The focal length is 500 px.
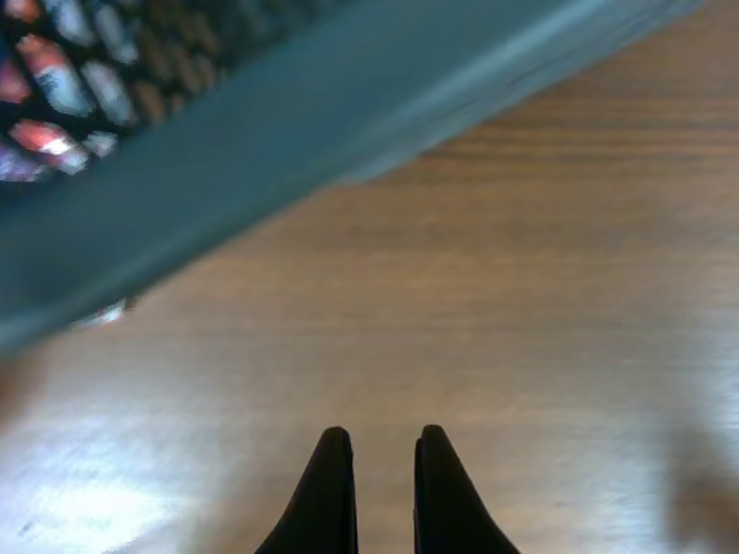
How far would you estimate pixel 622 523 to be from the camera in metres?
0.321

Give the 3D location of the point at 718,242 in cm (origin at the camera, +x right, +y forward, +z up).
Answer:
(22.2, 29.9, 2.2)

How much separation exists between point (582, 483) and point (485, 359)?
107 mm

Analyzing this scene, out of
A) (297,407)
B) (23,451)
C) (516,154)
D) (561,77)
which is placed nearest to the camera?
(561,77)

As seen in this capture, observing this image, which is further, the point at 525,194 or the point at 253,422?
the point at 253,422

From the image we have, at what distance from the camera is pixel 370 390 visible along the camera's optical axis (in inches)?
13.53

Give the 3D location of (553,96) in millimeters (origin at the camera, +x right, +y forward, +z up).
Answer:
(117, 309, 115)

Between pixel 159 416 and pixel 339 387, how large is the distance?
0.135 metres

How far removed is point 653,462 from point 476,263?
0.177 meters

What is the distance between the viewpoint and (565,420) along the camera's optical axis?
323mm

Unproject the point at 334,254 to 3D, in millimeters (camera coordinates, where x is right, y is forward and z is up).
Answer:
(-23, 341, 15)

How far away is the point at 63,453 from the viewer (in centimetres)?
38.6

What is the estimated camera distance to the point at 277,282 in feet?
1.146

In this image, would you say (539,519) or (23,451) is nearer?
(539,519)

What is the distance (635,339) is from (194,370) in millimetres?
302

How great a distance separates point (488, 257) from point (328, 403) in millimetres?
149

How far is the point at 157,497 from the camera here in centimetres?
37.7

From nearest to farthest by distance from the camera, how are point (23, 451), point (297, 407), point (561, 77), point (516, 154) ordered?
point (561, 77), point (516, 154), point (297, 407), point (23, 451)

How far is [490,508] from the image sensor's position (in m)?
0.336

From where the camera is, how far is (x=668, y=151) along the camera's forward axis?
11.82 inches

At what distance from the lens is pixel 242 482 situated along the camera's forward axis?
0.365 m

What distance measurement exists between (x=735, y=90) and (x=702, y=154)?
4.4 centimetres
